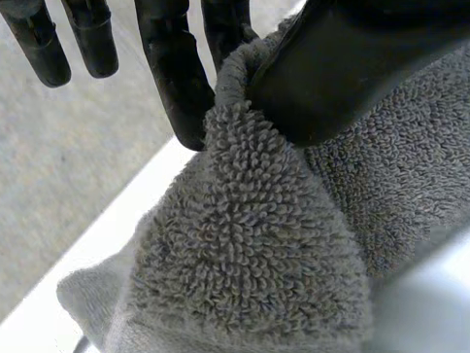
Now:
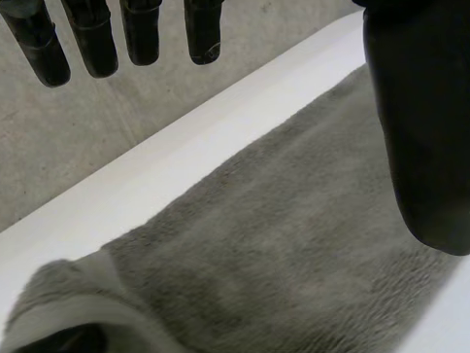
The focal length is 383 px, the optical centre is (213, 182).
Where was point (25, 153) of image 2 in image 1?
[90, 146]
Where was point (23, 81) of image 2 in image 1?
[70, 75]
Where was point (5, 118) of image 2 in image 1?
[63, 116]
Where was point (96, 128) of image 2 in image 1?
[150, 106]
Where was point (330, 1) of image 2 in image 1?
out of view
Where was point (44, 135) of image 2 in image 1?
[103, 124]
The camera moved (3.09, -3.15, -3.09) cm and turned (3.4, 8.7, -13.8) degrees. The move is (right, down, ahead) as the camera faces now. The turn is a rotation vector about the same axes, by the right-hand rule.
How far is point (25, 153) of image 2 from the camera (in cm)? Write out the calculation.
Match in image 1: (90, 146)
Lens distortion: small
Corrected for the turn = (90, 146) rotated by (-3.4, -8.7, 13.8) degrees = (34, 130)
Parallax in y = 130 - 153 = -23 px
Pixels from centre = 130 - 182 = -52 px
Depth = (focal length × move down - pixels from centre × move ahead) / parallax = (383 × (-3.15) - (-52) × (-3.09)) / (-23) = (-1206.45 - 160.68) / (-23) = -1367.13 / (-23) = 59.4 cm
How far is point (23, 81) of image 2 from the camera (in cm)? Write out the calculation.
Match in image 1: (70, 75)
Lens distortion: small
Corrected for the turn = (70, 75) rotated by (-3.4, -8.7, 13.8) degrees = (33, 53)
Parallax in y = 53 - 81 = -28 px
Pixels from centre = 53 - 182 = -129 px
Depth = (focal length × move down - pixels from centre × move ahead) / parallax = (383 × (-3.15) - (-129) × (-3.09)) / (-28) = (-1206.45 - 398.61) / (-28) = -1605.06 / (-28) = 57.3 cm
